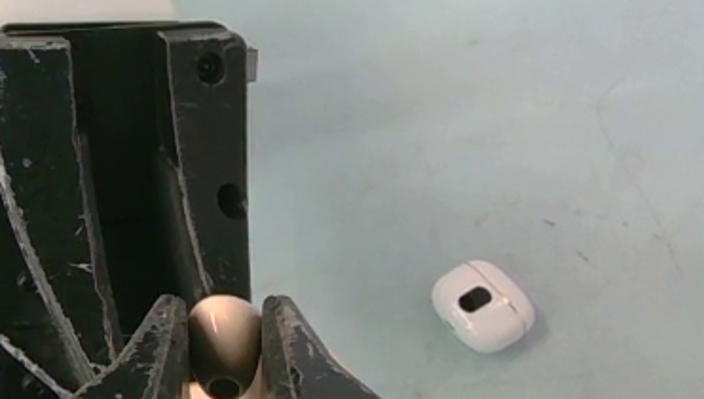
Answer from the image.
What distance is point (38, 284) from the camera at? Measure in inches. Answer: ~6.8 in
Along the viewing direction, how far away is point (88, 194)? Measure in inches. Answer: ~7.1 in
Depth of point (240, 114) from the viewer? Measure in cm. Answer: ~20.0 cm
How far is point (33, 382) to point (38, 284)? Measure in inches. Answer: ~1.5 in
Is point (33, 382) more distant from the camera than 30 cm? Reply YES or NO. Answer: NO
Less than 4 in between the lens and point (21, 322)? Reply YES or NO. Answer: NO
